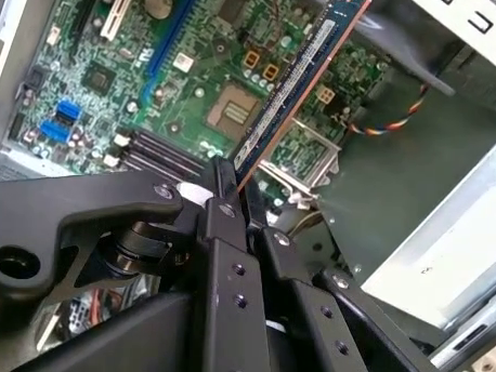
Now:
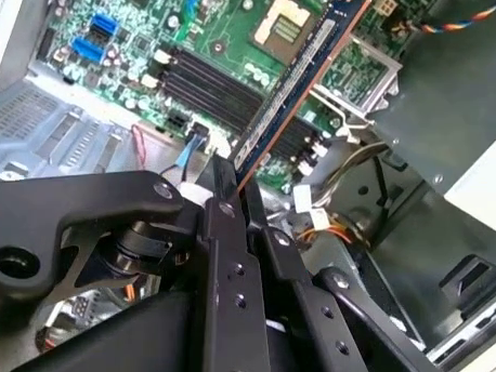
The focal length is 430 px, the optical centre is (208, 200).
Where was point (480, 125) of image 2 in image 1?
[392, 225]
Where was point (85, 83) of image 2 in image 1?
[53, 160]
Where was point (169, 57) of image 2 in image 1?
[128, 140]
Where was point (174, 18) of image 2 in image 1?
[133, 104]
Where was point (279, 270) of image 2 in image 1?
on the gripper
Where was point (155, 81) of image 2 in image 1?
[116, 160]
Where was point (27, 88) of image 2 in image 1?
[1, 164]
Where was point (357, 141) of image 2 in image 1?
[307, 207]
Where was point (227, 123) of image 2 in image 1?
hidden
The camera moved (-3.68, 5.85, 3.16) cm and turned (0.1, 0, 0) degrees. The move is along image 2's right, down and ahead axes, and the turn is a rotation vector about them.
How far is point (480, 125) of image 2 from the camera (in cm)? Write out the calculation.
Same point in image 1: (392, 225)
Lens distortion: small
With the camera's turn undone = (392, 225) rotated by (-0.1, 0, 0) degrees = (392, 226)
Shift in y = 226 − 125 = 101 px
Pixels from centre = 226 − 200 = 26 px
Depth = (focal length × move down − pixels from centre × move ahead) / shift = (430 × 5.85 − 26 × 3.16) / 101 = (2515.5 − 82.16) / 101 = 2433.34 / 101 = 24.1 cm
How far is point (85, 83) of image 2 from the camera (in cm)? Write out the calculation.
Same point in image 1: (53, 160)
Lens distortion: small
With the camera's turn undone = (53, 160) rotated by (-0.1, 0, 0) degrees = (53, 161)
Shift in y = 161 − 83 = 78 px
Pixels from centre = 161 − 200 = -39 px
Depth = (focal length × move down − pixels from centre × move ahead) / shift = (430 × 5.85 − (-39) × 3.16) / 78 = (2515.5 − (-123.24)) / 78 = 2638.74 / 78 = 33.8 cm
